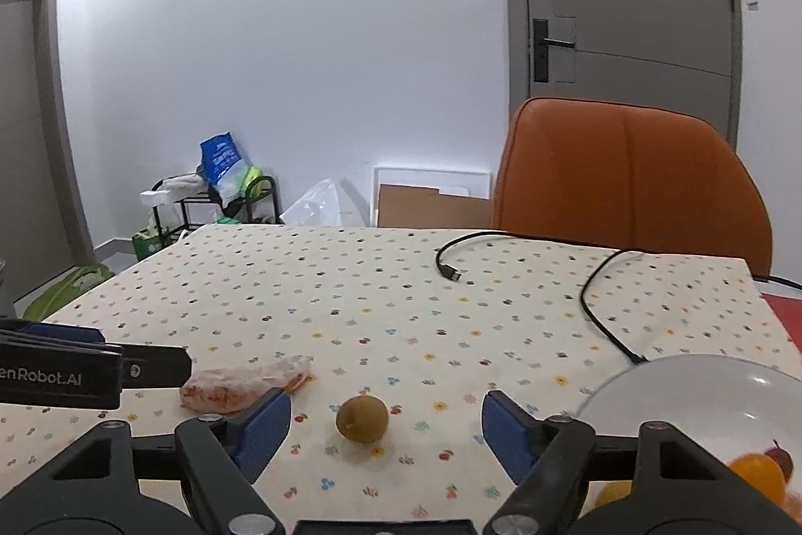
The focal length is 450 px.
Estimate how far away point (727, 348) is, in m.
0.281
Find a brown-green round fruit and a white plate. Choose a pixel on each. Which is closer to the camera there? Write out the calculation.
Brown-green round fruit: at (364, 417), depth ≈ 23.0 cm
White plate: at (734, 406), depth ≈ 19.8 cm
Depths: 19.8 < 23.0
Closer: white plate
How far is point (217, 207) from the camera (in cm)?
199.3
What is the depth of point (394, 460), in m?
0.225
